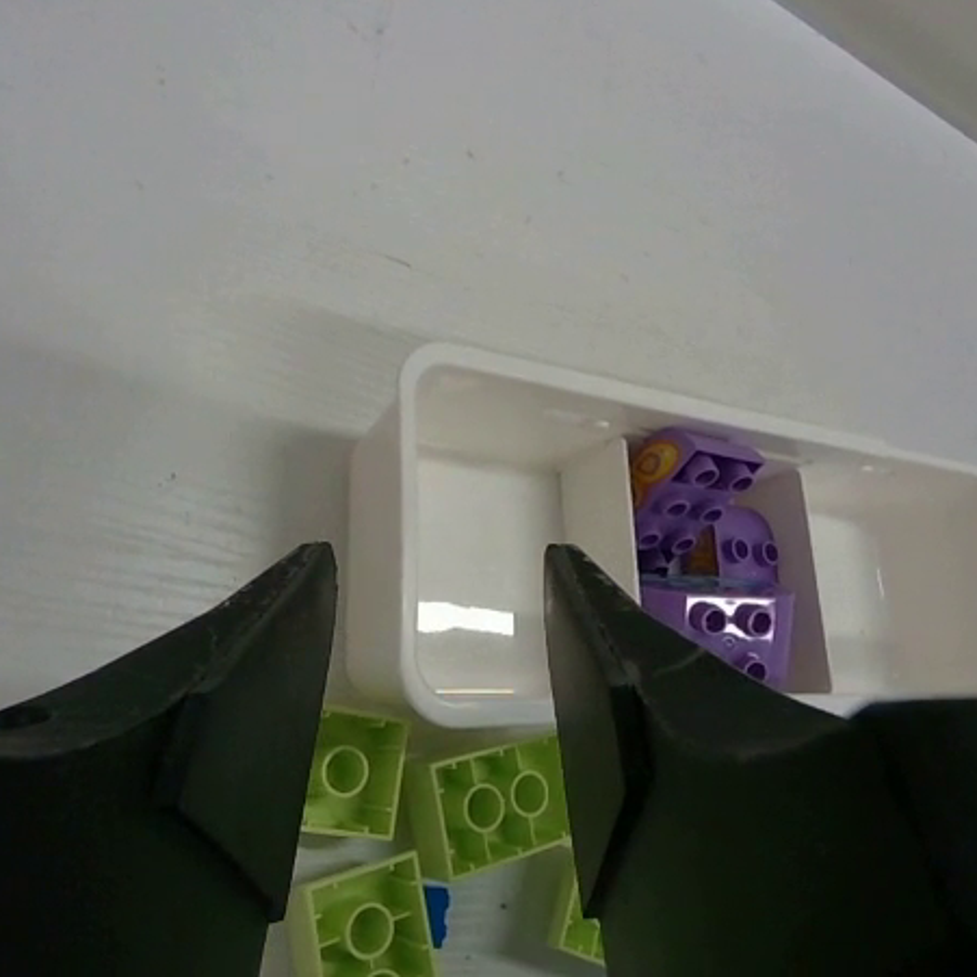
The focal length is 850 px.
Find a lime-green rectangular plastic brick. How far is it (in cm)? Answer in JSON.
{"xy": [490, 804], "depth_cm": 24.6}
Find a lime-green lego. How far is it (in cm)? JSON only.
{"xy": [360, 748], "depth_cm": 23.1}
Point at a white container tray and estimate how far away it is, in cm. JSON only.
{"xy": [494, 458], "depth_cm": 29.8}
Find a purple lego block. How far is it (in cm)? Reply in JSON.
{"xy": [735, 620], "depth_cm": 26.7}
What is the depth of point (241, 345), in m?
0.27
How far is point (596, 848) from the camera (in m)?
0.10
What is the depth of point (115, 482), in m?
0.23
